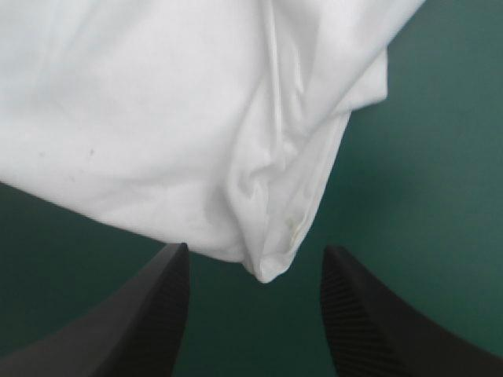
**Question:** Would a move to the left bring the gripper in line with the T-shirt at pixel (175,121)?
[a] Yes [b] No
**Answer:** [a]

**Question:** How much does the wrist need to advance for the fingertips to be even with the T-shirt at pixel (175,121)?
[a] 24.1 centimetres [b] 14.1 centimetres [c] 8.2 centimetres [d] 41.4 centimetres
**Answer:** [c]

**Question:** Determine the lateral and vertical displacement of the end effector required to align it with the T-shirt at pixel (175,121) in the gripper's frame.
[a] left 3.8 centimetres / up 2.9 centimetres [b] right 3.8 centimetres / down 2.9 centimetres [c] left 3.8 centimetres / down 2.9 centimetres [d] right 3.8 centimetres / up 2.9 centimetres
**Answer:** [a]

